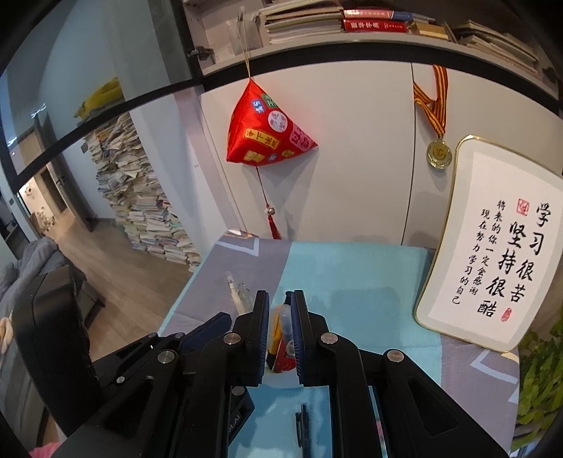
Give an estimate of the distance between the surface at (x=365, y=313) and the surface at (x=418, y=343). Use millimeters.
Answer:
89
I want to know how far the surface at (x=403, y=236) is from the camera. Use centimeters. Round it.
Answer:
55
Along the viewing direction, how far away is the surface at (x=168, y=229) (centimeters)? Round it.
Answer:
103
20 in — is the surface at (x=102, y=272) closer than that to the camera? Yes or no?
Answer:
No
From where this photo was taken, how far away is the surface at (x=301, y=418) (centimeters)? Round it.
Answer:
18
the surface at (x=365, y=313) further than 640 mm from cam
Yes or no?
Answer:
No
